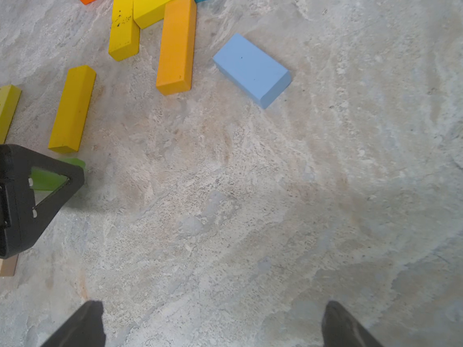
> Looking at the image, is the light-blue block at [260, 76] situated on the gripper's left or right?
Right.
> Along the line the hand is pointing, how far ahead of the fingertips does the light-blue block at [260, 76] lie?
0.143 meters.
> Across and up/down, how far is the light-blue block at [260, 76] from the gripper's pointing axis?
Right 0.036 meters and up 0.047 meters.
